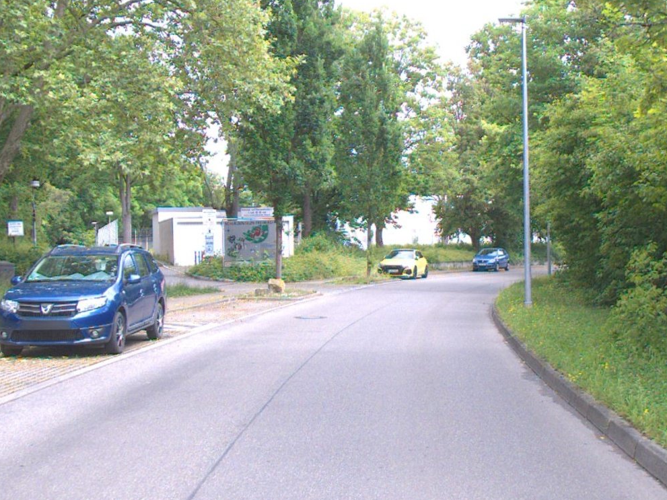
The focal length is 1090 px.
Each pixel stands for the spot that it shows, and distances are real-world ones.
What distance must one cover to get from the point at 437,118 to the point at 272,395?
2250 inches

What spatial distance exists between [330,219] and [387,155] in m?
22.1

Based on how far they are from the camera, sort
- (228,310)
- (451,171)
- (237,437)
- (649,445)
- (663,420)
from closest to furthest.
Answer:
1. (649,445)
2. (663,420)
3. (237,437)
4. (228,310)
5. (451,171)

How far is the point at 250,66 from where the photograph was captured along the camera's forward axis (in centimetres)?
2617

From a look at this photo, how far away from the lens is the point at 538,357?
14.4m

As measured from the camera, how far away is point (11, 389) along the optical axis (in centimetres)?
1199

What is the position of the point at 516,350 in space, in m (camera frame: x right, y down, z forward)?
(2.88, 1.51, 17.02)

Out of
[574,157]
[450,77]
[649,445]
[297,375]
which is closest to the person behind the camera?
[649,445]

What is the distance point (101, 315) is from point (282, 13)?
772 inches

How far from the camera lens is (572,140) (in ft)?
79.5

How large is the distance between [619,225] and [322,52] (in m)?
15.4

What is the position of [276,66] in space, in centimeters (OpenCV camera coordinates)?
(-164, -507, 3153)

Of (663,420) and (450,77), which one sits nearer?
(663,420)

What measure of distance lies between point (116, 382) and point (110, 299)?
2.88 meters

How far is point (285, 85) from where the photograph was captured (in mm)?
29049

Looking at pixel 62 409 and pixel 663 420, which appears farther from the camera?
pixel 62 409

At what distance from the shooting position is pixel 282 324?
73.9 ft

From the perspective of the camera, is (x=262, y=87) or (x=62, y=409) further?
(x=262, y=87)

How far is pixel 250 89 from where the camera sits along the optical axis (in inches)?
1112

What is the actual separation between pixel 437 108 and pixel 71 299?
55.6 m

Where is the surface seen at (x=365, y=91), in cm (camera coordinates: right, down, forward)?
(147, -683, 4892)

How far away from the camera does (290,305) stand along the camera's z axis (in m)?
29.7

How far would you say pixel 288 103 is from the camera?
111 ft
